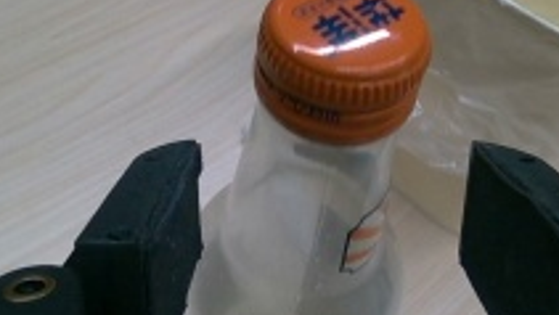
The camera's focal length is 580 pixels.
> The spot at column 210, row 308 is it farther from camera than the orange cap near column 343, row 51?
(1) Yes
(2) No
(1)
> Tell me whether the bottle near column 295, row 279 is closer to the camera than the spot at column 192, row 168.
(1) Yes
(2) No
(2)
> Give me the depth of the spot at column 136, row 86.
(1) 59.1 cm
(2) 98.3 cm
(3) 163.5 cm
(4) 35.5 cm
(4)
